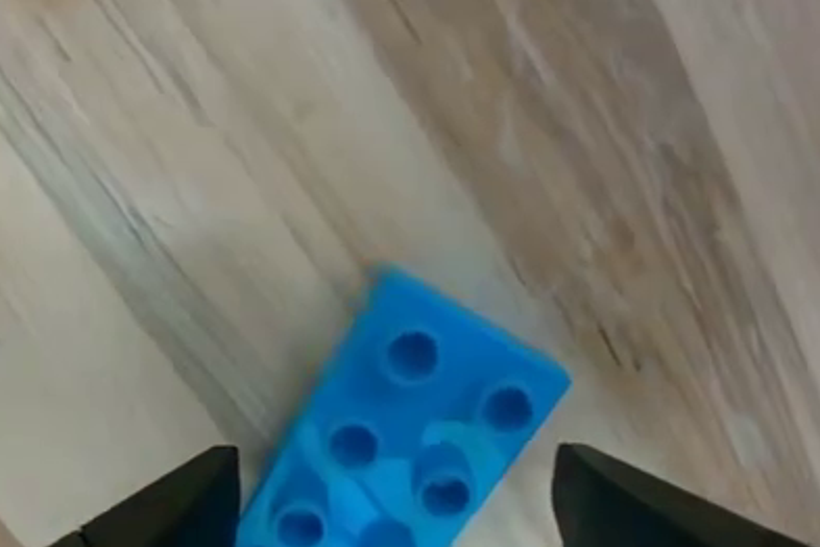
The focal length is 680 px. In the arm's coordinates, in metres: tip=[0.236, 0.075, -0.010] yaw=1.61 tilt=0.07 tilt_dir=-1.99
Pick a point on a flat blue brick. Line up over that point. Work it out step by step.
Flat blue brick: at (382, 531)
Where the gripper would land: (406, 476)
Gap right in the image ≈ -0.003 m
Gap up in the image ≈ -0.006 m
Image right, in the arm's axes = (cos(yaw), sin(yaw)) = (cos(1.61), sin(1.61)) = (-0.039, 0.999)
Image up, in the arm's axes = (-sin(yaw), cos(yaw)) = (-0.999, -0.039)
Move = gap right × image right + gap up × image up = -0.003 × (-0.039, 0.999) + (-0.006) × (-0.999, -0.039) = (0.006, -0.003) m
Goal = tip + move = (0.236, 0.075) + (0.006, -0.003) = (0.242, 0.072) m
Distance to move = √(0.006² + (-0.003)²) = 0.007 m
Lined up already (within 0.02 m)? 0.007 < 0.02, so yes
